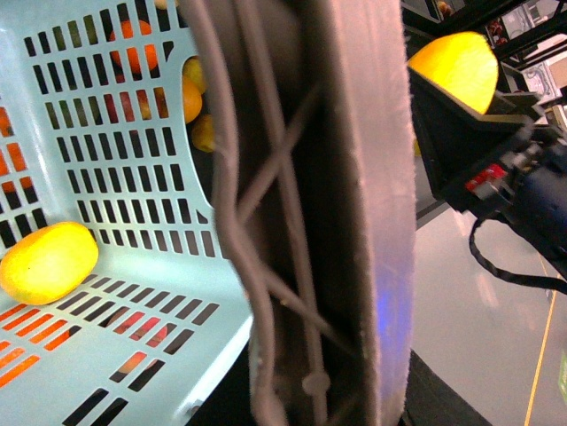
* **d(the surface at (47,98), the surface at (108,154)):** 2.5 in
* **the surface at (108,154) behind the surface at (143,80) (depth):** 1.5 in
* **the surface at (140,177) range from camera:** 11.4 in
* **farther of the surface at (43,272) and the surface at (97,262):** the surface at (97,262)
* **lens-to-surface at (71,224) distance:** 12.0 in
